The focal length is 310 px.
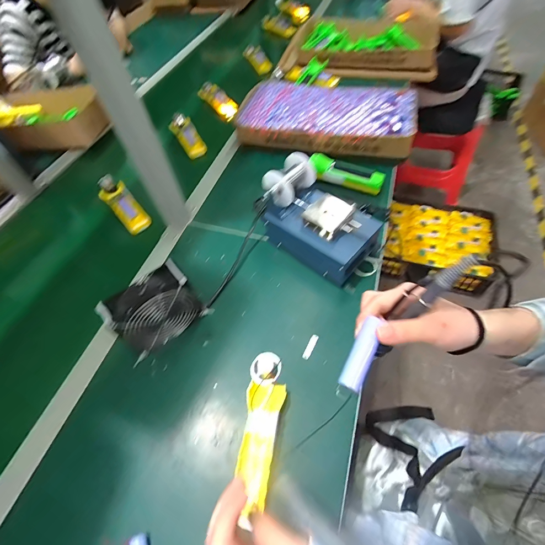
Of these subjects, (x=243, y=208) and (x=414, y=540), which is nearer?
(x=414, y=540)

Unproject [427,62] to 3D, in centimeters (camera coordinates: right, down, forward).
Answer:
(45.2, -61.5, 89.5)

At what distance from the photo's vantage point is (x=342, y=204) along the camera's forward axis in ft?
1.732

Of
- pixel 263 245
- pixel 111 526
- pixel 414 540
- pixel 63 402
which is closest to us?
pixel 414 540

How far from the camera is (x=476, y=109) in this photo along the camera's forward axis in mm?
1387

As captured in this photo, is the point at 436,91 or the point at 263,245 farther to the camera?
the point at 436,91

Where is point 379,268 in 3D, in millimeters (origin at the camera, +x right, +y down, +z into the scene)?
(194, -8, 558)

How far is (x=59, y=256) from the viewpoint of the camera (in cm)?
89.6

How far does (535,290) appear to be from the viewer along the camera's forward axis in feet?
4.821

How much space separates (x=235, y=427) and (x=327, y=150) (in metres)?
0.621

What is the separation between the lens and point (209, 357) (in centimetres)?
48.5

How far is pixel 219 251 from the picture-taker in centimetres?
61.3

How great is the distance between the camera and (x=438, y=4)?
3.619ft

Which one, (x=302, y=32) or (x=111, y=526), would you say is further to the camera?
(x=302, y=32)

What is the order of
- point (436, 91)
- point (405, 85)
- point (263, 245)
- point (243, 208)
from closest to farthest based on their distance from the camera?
1. point (263, 245)
2. point (243, 208)
3. point (405, 85)
4. point (436, 91)

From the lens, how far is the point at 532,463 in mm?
279

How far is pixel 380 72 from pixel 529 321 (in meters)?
0.992

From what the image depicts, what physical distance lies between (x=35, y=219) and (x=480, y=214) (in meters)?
1.785

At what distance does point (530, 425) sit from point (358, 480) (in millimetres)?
860

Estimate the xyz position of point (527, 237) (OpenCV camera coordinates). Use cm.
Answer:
(126.0, -17.3, 151.8)

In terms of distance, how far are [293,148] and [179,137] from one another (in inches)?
13.00

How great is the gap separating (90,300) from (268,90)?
80.3 centimetres

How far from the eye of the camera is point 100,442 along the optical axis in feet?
1.387
